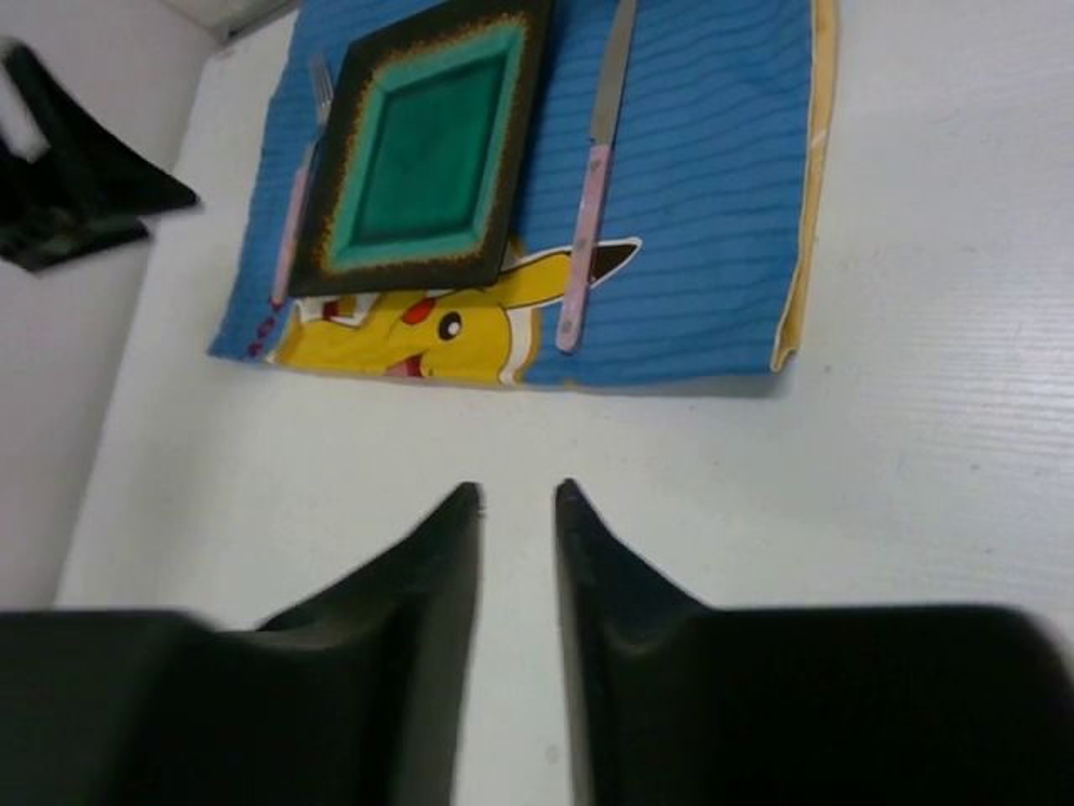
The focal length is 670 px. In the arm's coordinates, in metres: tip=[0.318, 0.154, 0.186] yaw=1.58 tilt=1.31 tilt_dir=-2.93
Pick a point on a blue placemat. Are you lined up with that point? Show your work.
Blue placemat: pixel (702, 214)
Spot straight below the gripper: (762, 565)
Offset right in the picture: about -0.001 m
Offset up in the picture: about 0.160 m
Picture right, in the arm's axes = (cos(yaw), sin(yaw)) = (cos(1.58), sin(1.58)) = (-0.009, 1.000)
Picture up, in the arm's axes = (-sin(yaw), cos(yaw)) = (-1.000, -0.009)
Move = offset right * picture right + offset up * picture up = -0.001 * (-0.009, 1.000) + 0.160 * (-1.000, -0.009) = (-0.160, -0.002) m
Goal = tip + move = (0.318, 0.154) + (-0.160, -0.002) = (0.158, 0.152) m
Length of the move = sqrt((-0.160)^2 + (-0.002)^2) = 0.160 m
Lined up (within 0.02 m)? 0.160 >= 0.02, so no
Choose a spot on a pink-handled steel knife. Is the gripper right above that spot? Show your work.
Pink-handled steel knife: pixel (616, 54)
Spot straight below the gripper: (762, 565)
Offset right in the picture: about -0.035 m
Offset up in the picture: about 0.280 m
Picture right, in the arm's axes = (cos(yaw), sin(yaw)) = (cos(1.58), sin(1.58)) = (-0.009, 1.000)
Picture up, in the arm's axes = (-sin(yaw), cos(yaw)) = (-1.000, -0.009)
Move = offset right * picture right + offset up * picture up = -0.035 * (-0.009, 1.000) + 0.280 * (-1.000, -0.009) = (-0.280, -0.038) m
Goal = tip + move = (0.318, 0.154) + (-0.280, -0.038) = (0.038, 0.116) m
Length of the move = sqrt((-0.280)^2 + (-0.038)^2) = 0.283 m
Lined up (within 0.02 m)? 0.283 >= 0.02, so no
